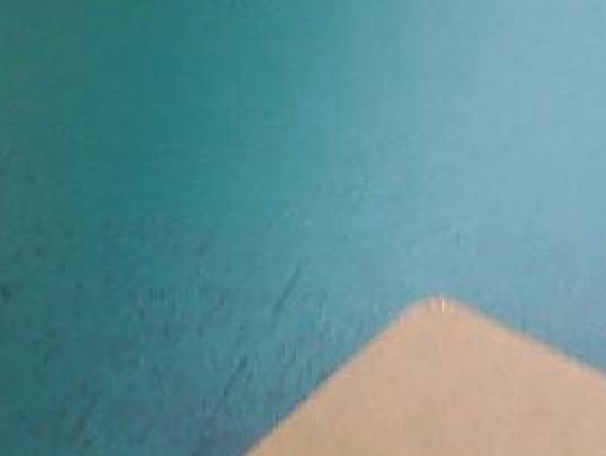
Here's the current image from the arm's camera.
From where the picture was taken, the point at 230,3 is about 55.5 cm away.
In camera coordinates, the point at 28,183 has a depth of 49.7 cm.
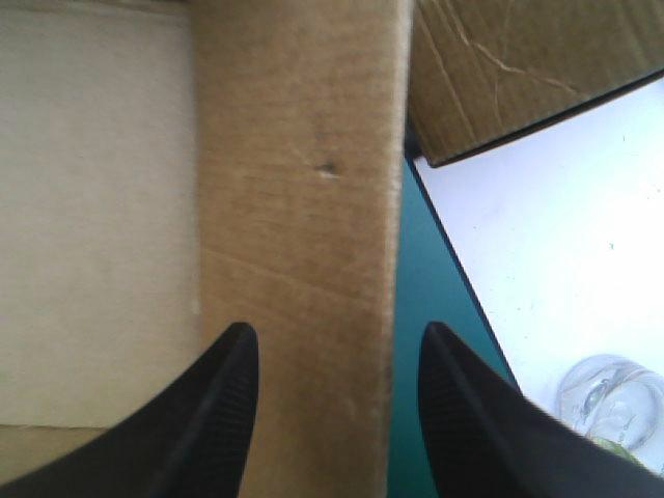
From where the picture was taken, the point at 437,191 is about 24.0 cm away.
In camera coordinates, the point at 275,436 has a depth of 16.5 cm.
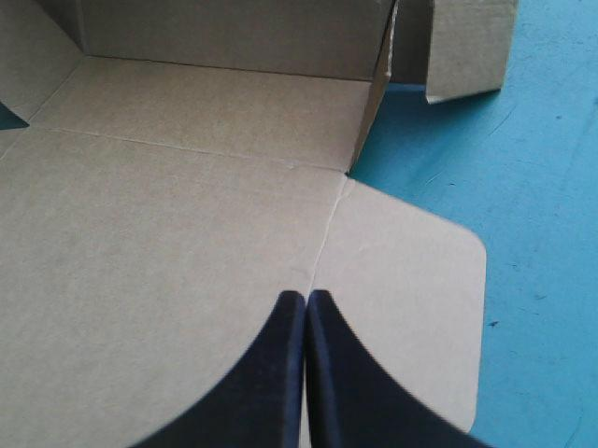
From where the picture was taken, the point at 457,169 is about 33.6 cm away.
In camera coordinates, the point at 499,287 has a depth of 28.0 cm.
